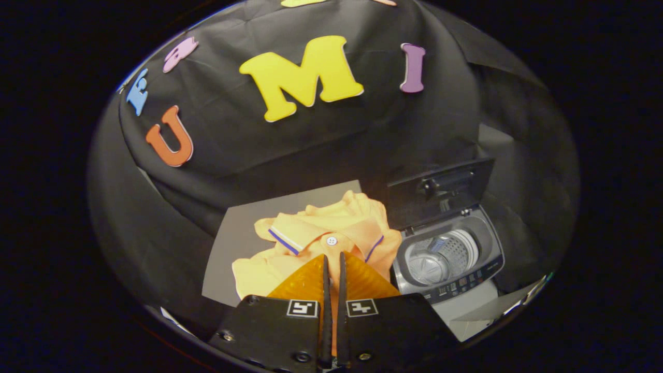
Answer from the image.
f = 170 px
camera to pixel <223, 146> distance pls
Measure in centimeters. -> roughly 49.8 centimeters
